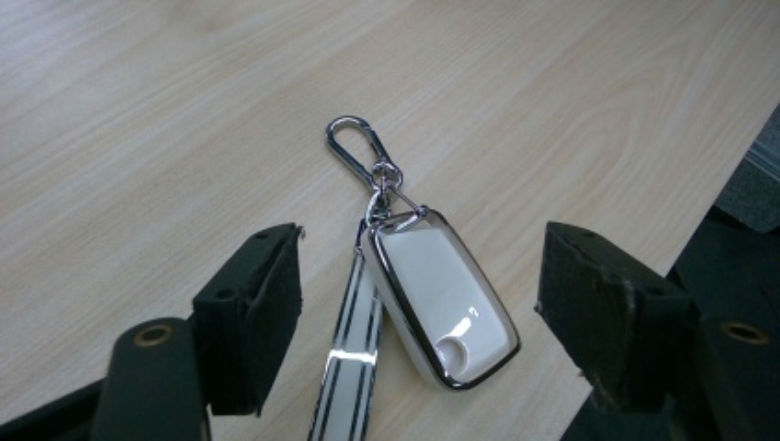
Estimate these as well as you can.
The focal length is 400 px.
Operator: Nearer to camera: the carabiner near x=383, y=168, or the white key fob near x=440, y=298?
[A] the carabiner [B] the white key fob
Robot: [B]
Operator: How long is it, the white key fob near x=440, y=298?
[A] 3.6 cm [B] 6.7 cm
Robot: [B]
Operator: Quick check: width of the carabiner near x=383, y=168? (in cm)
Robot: 1.9 cm
